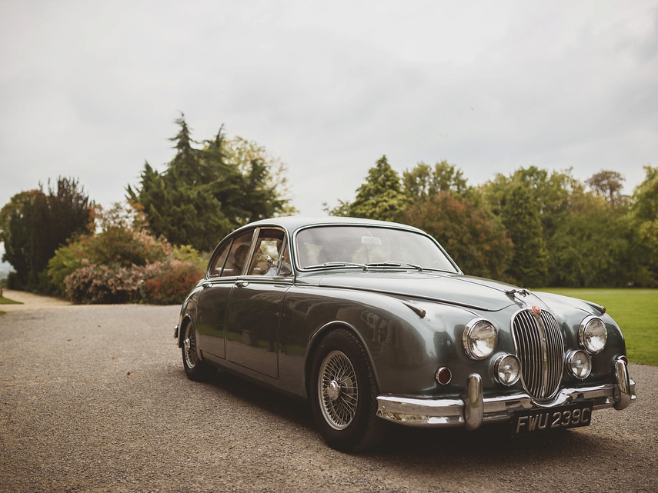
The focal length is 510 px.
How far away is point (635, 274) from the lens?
47.8m

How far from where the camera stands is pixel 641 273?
47204mm

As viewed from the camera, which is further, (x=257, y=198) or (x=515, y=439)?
(x=257, y=198)

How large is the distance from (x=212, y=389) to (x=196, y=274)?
14.7m

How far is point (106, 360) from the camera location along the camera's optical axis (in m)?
7.23

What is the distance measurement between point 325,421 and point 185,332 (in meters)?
3.22

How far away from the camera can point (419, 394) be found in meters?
2.97

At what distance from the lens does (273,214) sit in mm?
37891

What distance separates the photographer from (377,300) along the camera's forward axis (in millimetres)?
3358

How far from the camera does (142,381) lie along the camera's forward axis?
19.1 feet

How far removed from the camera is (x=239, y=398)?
514 cm

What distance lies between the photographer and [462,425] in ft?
9.60

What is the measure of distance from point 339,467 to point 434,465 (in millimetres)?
614

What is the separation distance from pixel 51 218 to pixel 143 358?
23.9 m

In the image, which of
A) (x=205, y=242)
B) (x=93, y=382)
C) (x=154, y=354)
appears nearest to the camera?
(x=93, y=382)

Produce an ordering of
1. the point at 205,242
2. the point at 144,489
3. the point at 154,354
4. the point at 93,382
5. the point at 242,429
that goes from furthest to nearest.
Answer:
1. the point at 205,242
2. the point at 154,354
3. the point at 93,382
4. the point at 242,429
5. the point at 144,489

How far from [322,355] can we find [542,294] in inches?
72.7

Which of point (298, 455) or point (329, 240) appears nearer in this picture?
point (298, 455)

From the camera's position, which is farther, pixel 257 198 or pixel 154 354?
pixel 257 198

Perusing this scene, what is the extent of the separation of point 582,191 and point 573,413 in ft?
190

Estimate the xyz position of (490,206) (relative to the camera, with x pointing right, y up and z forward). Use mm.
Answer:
(15463, 3826, 49099)

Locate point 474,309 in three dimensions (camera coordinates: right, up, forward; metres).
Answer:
(0.92, -0.40, 3.24)

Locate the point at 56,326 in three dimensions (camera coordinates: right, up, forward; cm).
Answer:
(-600, -176, 1134)
